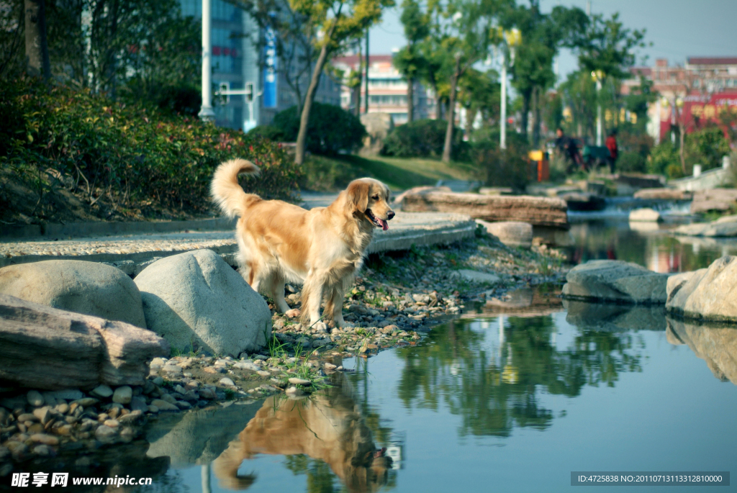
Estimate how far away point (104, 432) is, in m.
3.984
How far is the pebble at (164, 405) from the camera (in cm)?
443.0
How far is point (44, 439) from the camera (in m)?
3.787
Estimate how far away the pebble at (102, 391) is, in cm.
423.8
